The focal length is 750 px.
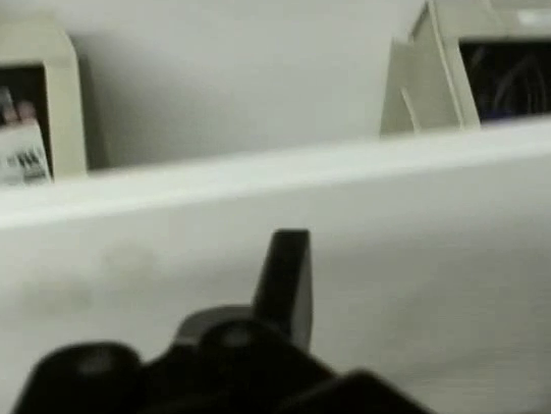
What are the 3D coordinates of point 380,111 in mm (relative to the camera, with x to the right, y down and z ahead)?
(93, -84, 653)

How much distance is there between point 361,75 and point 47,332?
395mm

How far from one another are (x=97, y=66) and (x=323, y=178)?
14.44 inches

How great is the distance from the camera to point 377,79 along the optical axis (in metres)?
0.632

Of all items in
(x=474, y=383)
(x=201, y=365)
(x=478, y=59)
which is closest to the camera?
(x=201, y=365)

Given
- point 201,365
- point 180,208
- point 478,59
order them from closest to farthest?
point 201,365
point 180,208
point 478,59

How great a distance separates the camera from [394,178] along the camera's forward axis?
28.3 centimetres

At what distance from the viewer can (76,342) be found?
31.1cm

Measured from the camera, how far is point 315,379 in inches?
3.88

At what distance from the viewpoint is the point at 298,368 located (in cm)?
10.5

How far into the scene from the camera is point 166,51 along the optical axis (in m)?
0.596

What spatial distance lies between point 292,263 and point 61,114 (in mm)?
375

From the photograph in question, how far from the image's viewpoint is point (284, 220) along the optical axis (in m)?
0.286

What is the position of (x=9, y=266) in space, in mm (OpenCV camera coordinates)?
(-92, 21, 280)

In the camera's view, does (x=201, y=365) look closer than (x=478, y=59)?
Yes

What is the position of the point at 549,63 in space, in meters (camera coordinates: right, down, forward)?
(0.212, -0.111, 0.559)

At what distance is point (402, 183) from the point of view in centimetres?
28.5

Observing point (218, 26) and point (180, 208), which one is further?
point (218, 26)

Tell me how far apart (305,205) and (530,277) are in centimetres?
12.2

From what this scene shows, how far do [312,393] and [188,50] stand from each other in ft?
1.731

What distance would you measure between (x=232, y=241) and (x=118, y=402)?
187mm

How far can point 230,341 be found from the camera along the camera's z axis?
11.4cm

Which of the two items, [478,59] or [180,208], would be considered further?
[478,59]
